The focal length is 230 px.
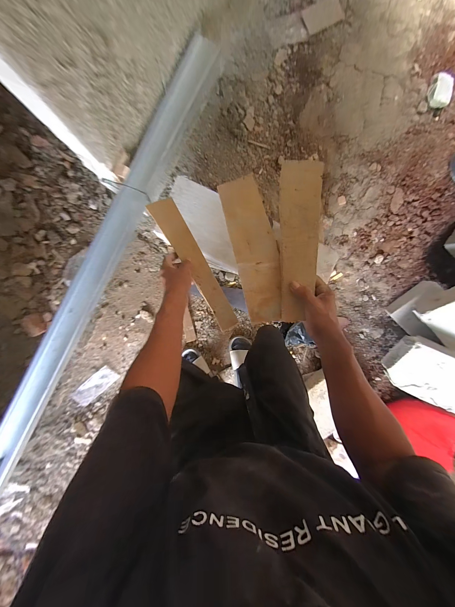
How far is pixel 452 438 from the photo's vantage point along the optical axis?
0.896m

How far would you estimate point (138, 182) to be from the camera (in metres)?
0.650

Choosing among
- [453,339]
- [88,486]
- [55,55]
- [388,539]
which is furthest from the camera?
[453,339]

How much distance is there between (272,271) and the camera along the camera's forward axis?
42.2 centimetres

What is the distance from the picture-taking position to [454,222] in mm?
891

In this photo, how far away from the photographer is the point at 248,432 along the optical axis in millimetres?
491

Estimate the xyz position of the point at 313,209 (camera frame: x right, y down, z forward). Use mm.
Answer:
(149, -163, 399)

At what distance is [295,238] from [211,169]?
2.303ft

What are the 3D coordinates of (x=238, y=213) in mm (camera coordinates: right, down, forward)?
(21, -166, 422)

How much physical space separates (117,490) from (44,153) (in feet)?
3.966

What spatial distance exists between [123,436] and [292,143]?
113.1cm

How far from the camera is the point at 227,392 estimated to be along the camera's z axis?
539 mm

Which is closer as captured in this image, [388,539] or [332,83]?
[388,539]

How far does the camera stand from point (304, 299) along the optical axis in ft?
1.283

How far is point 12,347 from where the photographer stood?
989 mm

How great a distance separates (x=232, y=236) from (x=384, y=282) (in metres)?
0.846

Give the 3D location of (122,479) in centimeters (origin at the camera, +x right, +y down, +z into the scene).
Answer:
(-11.5, 19.2, 25.1)

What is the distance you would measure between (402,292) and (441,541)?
988 mm

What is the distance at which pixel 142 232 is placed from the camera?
0.906 m

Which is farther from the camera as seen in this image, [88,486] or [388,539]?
[88,486]

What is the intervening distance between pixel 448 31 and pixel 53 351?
5.976 ft

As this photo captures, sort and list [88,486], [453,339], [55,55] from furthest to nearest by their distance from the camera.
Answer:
[453,339], [55,55], [88,486]

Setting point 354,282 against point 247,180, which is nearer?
point 247,180
